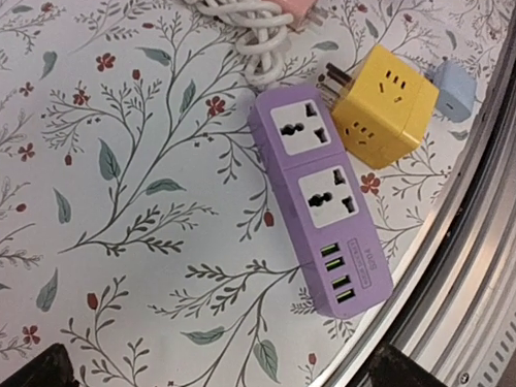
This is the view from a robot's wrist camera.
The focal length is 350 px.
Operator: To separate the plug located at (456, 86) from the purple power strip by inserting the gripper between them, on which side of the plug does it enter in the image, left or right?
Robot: Left
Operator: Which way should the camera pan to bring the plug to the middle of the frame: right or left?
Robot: Right
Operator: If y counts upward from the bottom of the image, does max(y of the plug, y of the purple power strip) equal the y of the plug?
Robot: Yes
